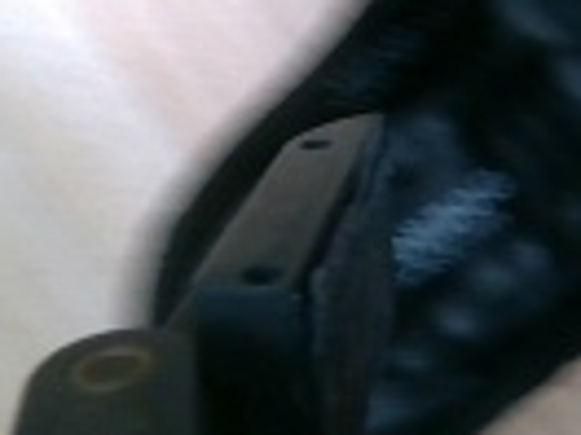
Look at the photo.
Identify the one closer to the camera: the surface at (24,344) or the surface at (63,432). The surface at (63,432)
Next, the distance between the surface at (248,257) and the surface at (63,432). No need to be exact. Approx. 0.02 metres
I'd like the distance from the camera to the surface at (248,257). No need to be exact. Approx. 0.08 metres
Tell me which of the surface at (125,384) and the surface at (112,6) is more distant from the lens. The surface at (112,6)
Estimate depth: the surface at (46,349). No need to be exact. Approx. 0.22 metres
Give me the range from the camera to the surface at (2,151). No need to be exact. Approx. 0.22 metres
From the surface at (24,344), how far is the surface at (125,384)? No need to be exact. Approx. 0.16 metres
